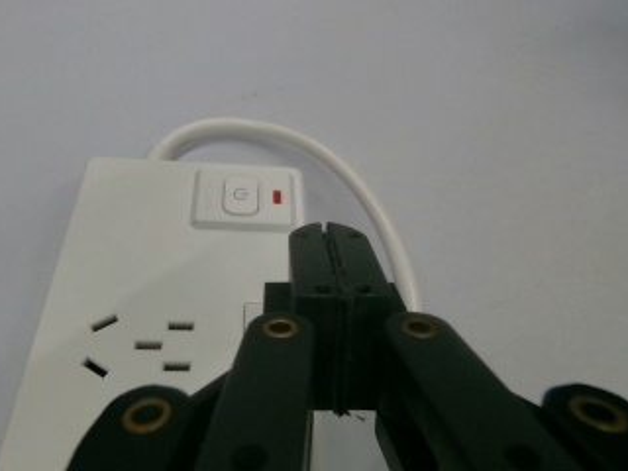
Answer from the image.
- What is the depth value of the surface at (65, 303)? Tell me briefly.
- 128 mm or so.
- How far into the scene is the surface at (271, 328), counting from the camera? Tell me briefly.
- Estimated at 75 mm.
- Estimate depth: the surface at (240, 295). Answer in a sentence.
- The surface at (240, 295) sits about 140 mm away.
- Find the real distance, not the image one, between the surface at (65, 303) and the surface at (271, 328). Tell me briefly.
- Roughly 88 mm in a straight line.
